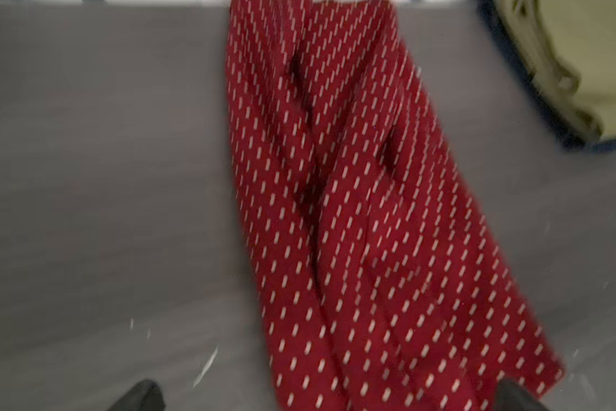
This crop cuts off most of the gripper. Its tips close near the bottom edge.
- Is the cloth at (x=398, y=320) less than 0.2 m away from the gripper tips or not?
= yep
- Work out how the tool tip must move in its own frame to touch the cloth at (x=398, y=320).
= 0.052 m right, 0.088 m down, 0.117 m forward
